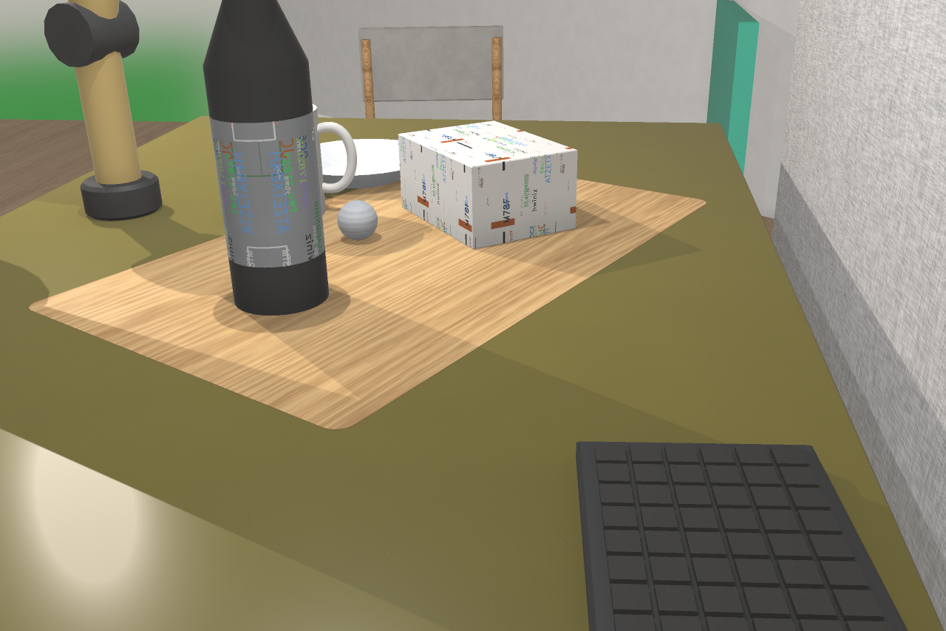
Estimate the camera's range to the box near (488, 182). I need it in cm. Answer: around 82.7 cm
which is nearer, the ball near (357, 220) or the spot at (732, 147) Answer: the ball near (357, 220)
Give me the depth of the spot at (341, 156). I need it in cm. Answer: around 113.0 cm
